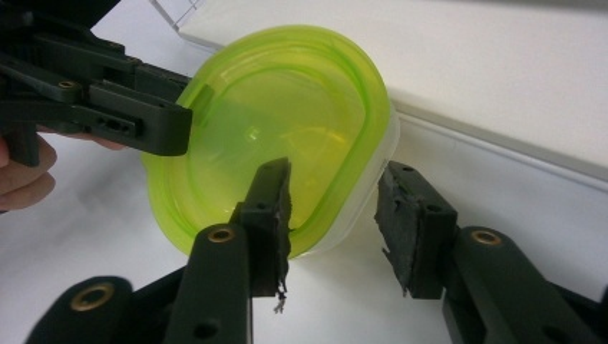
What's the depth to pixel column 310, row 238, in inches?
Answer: 3.9 inches from the camera.
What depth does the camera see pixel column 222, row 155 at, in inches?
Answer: Its depth is about 5.5 inches.
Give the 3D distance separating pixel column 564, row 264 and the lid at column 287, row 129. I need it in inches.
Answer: About 4.8 inches apart.
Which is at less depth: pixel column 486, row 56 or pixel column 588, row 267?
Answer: Pixel column 588, row 267, by the look of it.
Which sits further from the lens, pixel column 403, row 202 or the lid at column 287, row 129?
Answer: The lid at column 287, row 129, by depth.
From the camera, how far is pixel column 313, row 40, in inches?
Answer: It's roughly 5.1 inches from the lens.
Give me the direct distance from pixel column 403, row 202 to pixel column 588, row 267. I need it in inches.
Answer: Roughly 3.6 inches in a straight line.
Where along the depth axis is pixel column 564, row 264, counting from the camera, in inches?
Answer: Roughly 4.7 inches.
